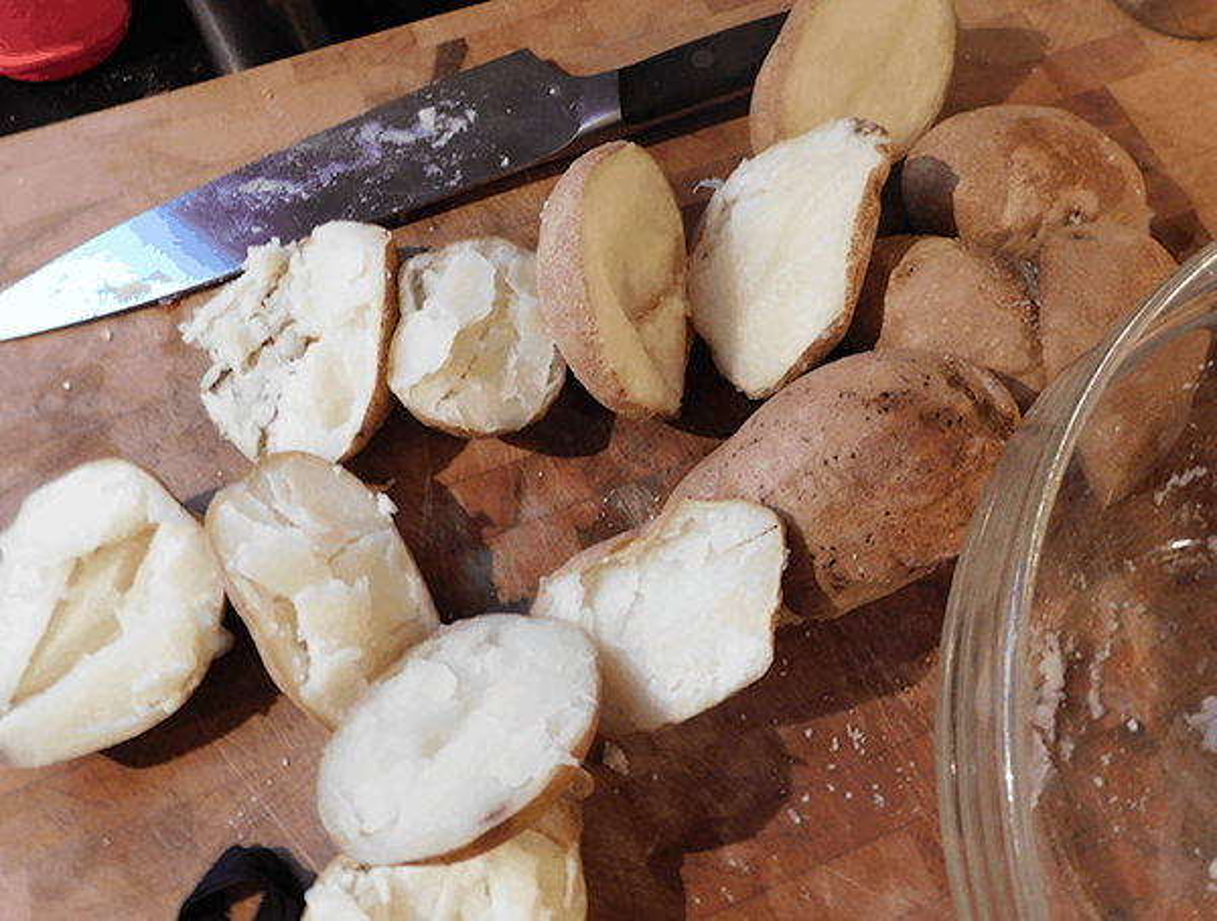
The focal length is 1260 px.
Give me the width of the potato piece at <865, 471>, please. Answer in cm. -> 6.2
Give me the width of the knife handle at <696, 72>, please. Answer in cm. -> 2.1
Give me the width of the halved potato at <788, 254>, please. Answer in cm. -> 5.2
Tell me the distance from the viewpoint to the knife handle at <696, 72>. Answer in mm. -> 420
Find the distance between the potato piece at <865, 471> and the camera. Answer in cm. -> 33.2
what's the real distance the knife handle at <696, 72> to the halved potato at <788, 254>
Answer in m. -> 0.083
